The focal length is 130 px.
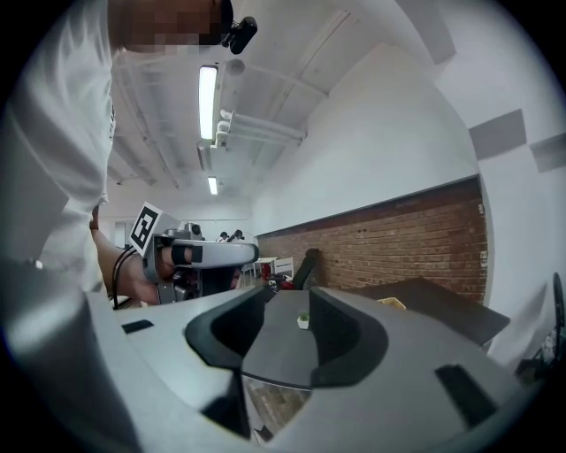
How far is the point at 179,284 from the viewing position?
152mm

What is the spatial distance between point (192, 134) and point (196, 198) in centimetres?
302.6

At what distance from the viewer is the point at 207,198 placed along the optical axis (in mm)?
4754

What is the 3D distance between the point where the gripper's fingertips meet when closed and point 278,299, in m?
0.953

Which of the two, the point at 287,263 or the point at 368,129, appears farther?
the point at 287,263

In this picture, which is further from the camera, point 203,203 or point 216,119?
point 203,203

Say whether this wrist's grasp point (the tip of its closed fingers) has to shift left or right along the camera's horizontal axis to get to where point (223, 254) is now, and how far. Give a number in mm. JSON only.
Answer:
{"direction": "left", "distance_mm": 69}

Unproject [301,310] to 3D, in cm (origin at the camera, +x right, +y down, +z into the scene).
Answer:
(8.5, 52.8, 71.5)

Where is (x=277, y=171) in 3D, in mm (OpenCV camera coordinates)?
(-228, -1215, 2991)

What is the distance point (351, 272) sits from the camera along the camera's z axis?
4.629 ft

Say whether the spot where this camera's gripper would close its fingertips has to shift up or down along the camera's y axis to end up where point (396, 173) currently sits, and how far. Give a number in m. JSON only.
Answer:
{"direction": "up", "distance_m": 0.441}

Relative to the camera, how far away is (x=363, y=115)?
1.009 m

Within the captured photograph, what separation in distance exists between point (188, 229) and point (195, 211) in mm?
5538

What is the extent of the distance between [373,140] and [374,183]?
0.411 meters

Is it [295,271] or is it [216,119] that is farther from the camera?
[295,271]

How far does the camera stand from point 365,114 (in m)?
0.983

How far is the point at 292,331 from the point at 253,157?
3.267 metres

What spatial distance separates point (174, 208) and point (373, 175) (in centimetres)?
598.3

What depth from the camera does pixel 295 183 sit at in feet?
7.438

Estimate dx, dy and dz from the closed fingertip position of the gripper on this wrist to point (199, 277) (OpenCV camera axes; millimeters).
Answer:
(-122, 27, 61)

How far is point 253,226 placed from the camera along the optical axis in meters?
5.291

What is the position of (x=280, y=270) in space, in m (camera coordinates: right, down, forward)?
(-0.112, 0.852, 2.327)

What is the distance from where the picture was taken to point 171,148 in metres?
2.364

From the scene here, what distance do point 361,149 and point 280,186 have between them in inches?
76.28

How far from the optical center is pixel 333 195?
148.4 centimetres

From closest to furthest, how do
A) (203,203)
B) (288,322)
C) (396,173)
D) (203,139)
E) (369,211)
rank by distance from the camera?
(288,322) < (396,173) < (369,211) < (203,139) < (203,203)

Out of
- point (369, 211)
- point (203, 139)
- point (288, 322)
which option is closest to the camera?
point (288, 322)
